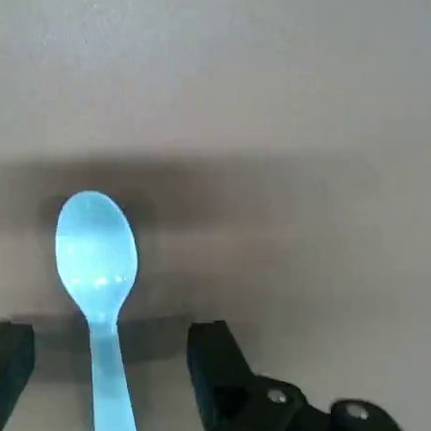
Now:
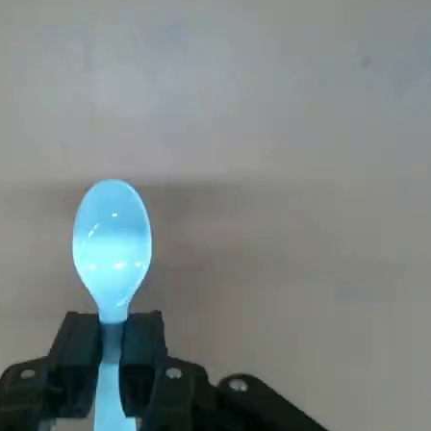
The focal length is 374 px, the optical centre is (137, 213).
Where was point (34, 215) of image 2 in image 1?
out of view
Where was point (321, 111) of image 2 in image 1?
out of view
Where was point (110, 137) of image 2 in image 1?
out of view
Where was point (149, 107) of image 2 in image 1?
out of view
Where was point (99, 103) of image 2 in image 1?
out of view
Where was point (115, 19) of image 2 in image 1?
out of view
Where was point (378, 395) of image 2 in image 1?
out of view
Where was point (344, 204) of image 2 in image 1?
out of view
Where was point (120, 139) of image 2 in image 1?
out of view
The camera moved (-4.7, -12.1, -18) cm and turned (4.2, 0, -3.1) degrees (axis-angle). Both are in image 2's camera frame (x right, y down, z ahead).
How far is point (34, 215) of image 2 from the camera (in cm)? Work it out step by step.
Match in image 1: out of view, so can't triangulate
Depth by eye ≈ 30.5 cm
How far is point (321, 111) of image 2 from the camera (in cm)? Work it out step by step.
Match in image 1: out of view, so can't triangulate
Depth by eye ≈ 28.6 cm
